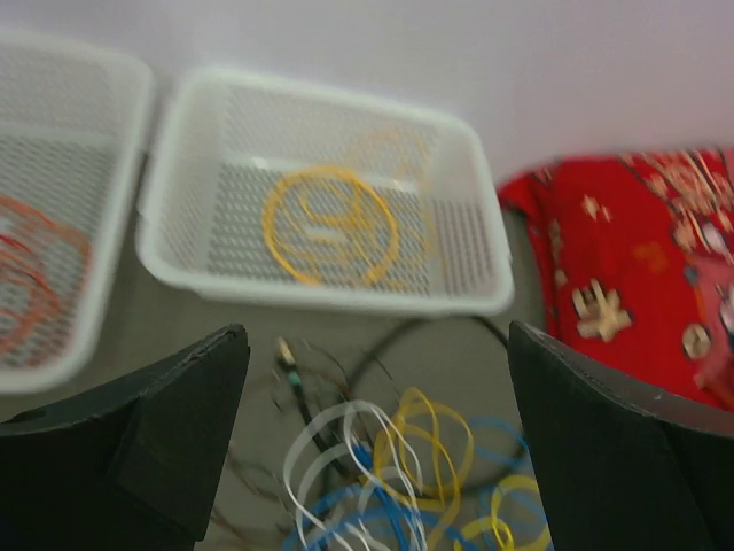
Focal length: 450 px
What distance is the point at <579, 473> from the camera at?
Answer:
About 95 millimeters from the camera.
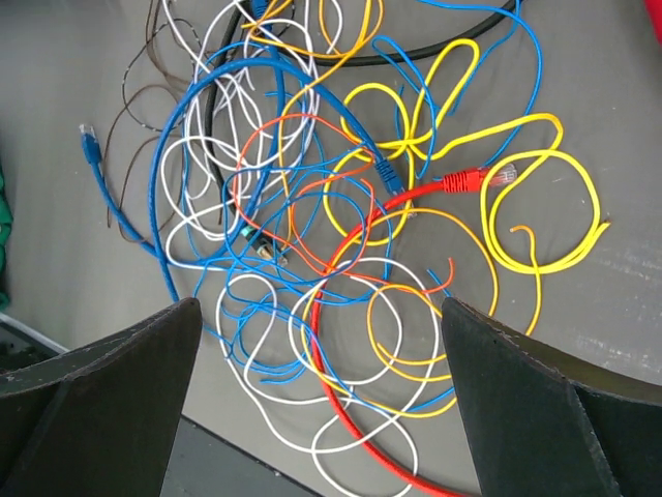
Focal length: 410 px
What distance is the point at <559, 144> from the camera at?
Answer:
About 242 millimeters from the camera.
